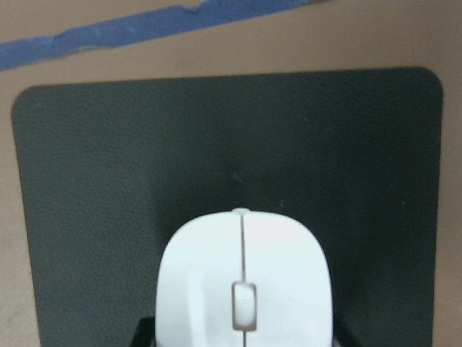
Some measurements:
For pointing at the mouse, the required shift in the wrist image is up.
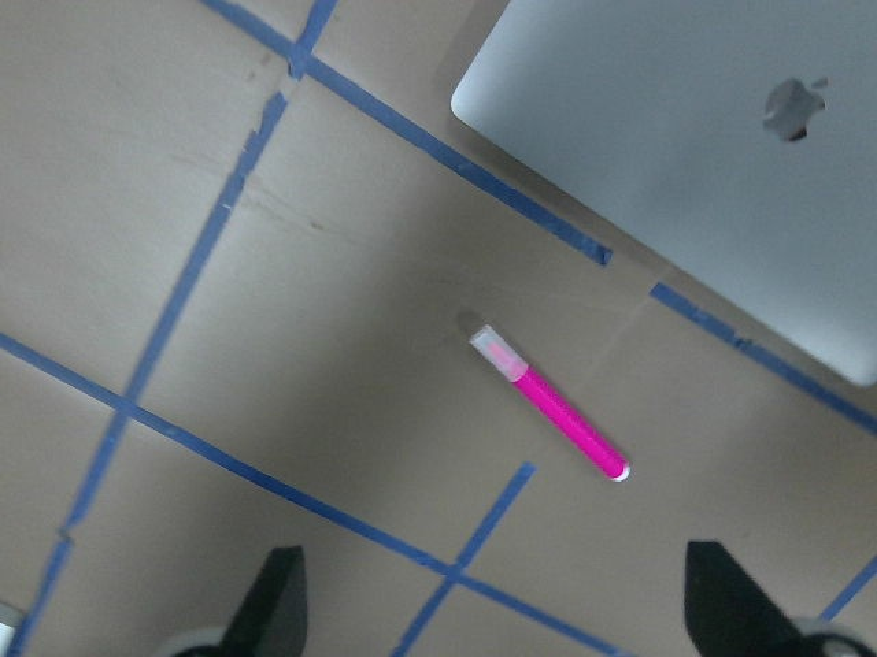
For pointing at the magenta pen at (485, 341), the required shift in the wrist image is up.
